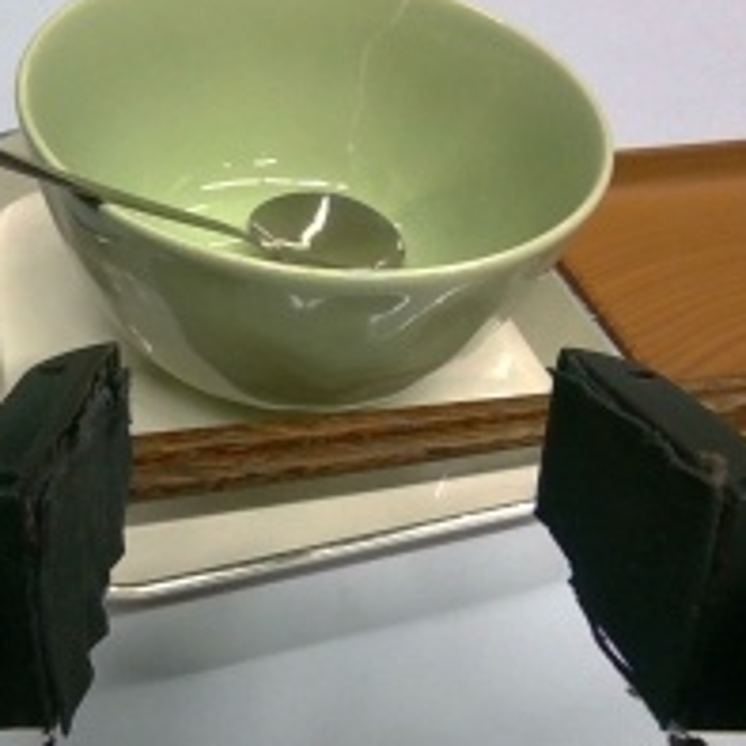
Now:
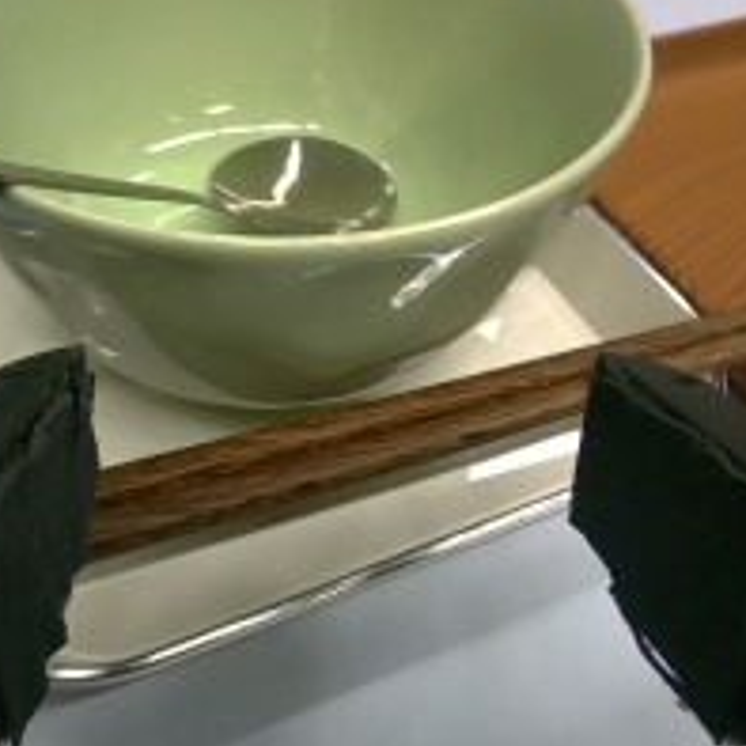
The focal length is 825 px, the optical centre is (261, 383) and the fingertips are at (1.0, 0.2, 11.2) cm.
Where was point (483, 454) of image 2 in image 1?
[444, 467]
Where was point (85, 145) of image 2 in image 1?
[154, 176]
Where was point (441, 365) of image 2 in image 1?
[419, 391]
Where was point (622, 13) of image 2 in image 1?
[595, 121]
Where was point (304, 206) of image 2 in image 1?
[325, 251]
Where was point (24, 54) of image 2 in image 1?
[116, 96]
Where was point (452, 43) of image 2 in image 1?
[464, 134]
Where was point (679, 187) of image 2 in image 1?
[648, 277]
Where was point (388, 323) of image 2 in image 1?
[380, 348]
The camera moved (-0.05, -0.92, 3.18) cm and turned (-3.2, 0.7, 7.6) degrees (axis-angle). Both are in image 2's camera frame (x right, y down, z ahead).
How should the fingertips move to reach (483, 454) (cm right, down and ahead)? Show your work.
In image 1: (444, 467)
Lens distortion: small
Corrected for the turn = (444, 467) rotated by (3.2, -0.7, -7.6) degrees = (439, 397)
Shift in y = 397 − 454 = -57 px
Pixels from centre = 397 − 383 = 14 px
Depth = (focal length × move down − pixels from centre × move ahead) ÷ shift = (825 × (-0.92) − 14 × 3.18) ÷ (-57) = (-759 − 44.52) ÷ (-57) = -803.52 ÷ (-57) = 14.1 cm
Right of the camera = (x − centre x) × depth ÷ focal length = (483 − 261) × 14.1 ÷ 825 = 3.8 cm
Down from the camera = (y − centre y) × depth ÷ focal length = (454 − 383) × 14.1 ÷ 825 = 1.2 cm
From the fingertips = (right, down, depth) − fingertips = (3.8, 1.2, 14.1) − (1.0, 0.2, 11.2) = (2.8, 1.0, 2.9) cm
If I closed now, would that point be between the fingertips? no
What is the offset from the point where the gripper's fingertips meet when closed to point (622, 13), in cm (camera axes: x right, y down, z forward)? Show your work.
In image 1: (595, 121)
Lens distortion: small
Corrected for the turn = (595, 121) rotated by (3.2, -0.7, -7.6) degrees = (549, 28)
Shift in x = 549 − 622 = -73 px
Pixels from centre = 549 − 261 = 288 px
Depth = (focal length × move right − pixels from centre × move ahead) ÷ shift = (825 × (-0.05) − 288 × 3.18) ÷ (-73) = (-41.25 − 915.84) ÷ (-73) = -957.09 ÷ (-73) = 13.1 cm
Right of the camera = (x − centre x) × depth ÷ focal length = (622 − 261) × 13.1 ÷ 825 = 5.7 cm
Down from the camera = (y − centre y) × depth ÷ focal length = (13 − 383) × 13.1 ÷ 825 = -5.9 cm
From the fingertips = (right, down, depth) − fingertips = (5.7, -5.9, 13.1) − (1.0, 0.2, 11.2) = (4.7, -6.1, 1.9) cm
If I closed now, would that point be between the fingertips? no
